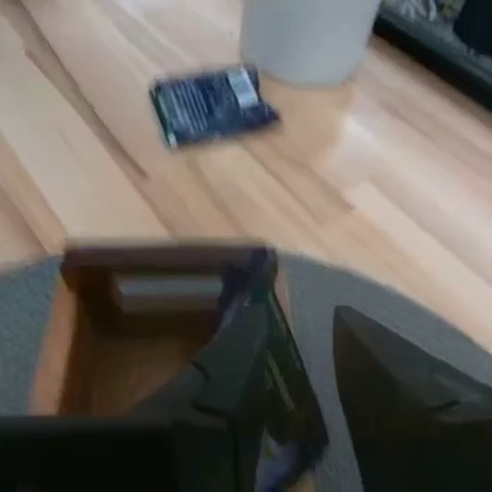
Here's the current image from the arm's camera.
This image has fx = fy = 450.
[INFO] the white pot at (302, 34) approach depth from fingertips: 0.22 m
